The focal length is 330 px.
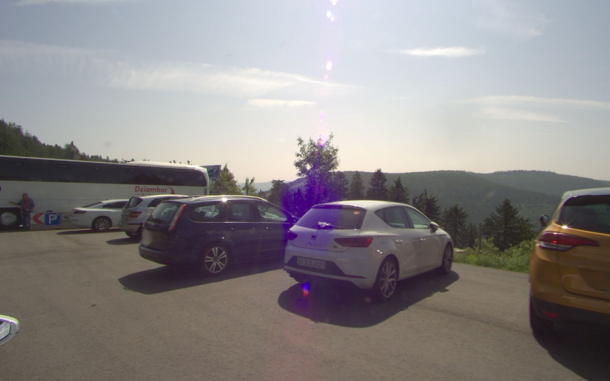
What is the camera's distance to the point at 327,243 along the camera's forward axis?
15.3ft

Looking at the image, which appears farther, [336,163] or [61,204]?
[61,204]

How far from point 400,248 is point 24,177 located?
60.9 feet

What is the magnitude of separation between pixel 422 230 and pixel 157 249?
191 inches

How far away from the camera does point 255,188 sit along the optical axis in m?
31.7

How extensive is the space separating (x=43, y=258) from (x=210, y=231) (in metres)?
5.00

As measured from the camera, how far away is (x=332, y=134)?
15909 millimetres

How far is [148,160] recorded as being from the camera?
20464 mm

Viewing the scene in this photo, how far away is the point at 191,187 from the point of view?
2150 cm

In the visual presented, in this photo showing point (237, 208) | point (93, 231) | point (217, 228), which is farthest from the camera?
point (93, 231)

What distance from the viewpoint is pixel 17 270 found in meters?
6.81

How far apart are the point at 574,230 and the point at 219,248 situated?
5409 mm

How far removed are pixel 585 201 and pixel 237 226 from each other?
5477mm

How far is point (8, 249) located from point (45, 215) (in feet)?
23.5

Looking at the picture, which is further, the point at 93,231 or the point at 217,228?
the point at 93,231

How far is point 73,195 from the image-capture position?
17.4m

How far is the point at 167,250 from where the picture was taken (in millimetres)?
5960

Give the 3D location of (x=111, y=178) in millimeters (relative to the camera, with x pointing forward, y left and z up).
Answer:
(18653, 10796, 654)

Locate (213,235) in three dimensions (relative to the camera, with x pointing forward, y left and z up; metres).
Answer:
(6.31, 1.75, -0.82)

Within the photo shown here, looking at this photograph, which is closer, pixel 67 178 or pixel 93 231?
pixel 93 231

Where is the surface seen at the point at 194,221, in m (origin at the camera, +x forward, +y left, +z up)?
(6.18, 2.05, -0.55)

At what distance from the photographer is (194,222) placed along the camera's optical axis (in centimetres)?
617

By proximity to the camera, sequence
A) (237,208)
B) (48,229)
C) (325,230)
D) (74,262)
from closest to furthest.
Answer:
1. (325,230)
2. (237,208)
3. (74,262)
4. (48,229)
